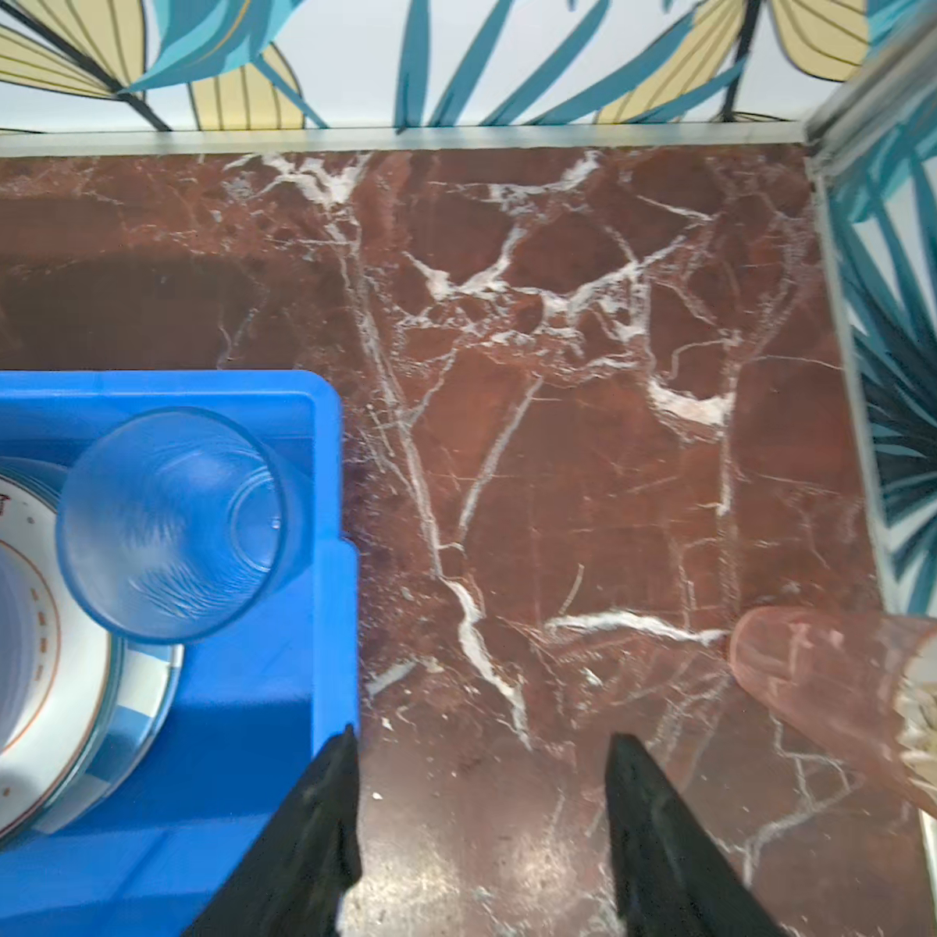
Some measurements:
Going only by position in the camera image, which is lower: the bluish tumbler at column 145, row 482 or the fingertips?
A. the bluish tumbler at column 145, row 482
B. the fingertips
B
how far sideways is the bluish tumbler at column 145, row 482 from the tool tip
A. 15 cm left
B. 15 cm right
A
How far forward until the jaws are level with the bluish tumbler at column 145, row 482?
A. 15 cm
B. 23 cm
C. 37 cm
A
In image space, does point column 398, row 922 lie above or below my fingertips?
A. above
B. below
B
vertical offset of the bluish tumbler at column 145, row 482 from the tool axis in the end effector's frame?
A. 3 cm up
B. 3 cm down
B
